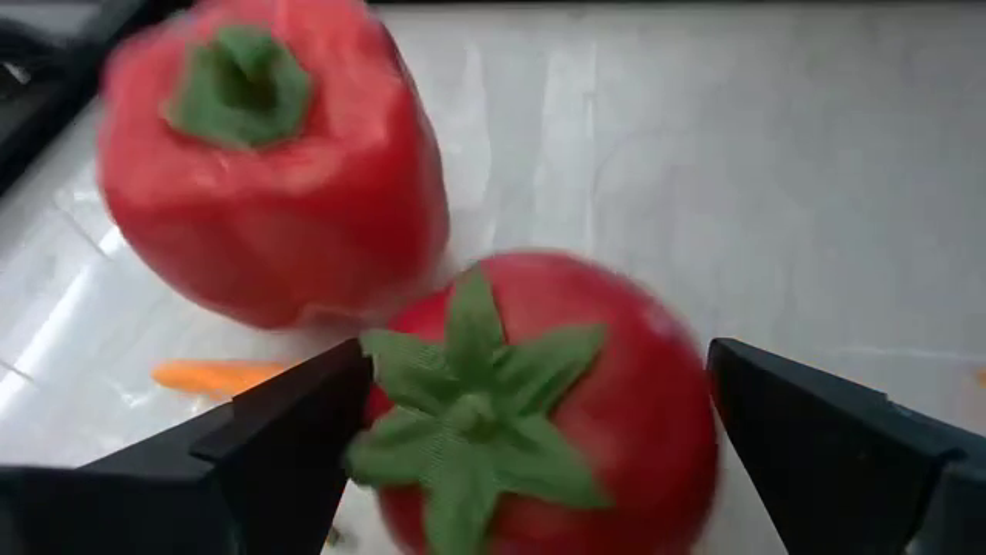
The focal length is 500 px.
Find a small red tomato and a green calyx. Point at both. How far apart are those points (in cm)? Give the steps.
Small red tomato: pixel (535, 449), depth ~ 7.5 cm
Green calyx: pixel (238, 105), depth ~ 9.8 cm
Gap in the image plane ~ 8.3 cm
Depth gap = 9.8 - 7.5 = 2.3 cm
Straight-line distance = sqrt(gap in the image plane**2 + depth gap**2) = sqrt(8.3**2 + 2.3**2) = 8.6 cm
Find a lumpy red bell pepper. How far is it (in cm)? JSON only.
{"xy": [271, 164], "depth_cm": 9.7}
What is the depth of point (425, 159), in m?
0.11
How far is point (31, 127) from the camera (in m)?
0.21
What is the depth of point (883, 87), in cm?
18.9
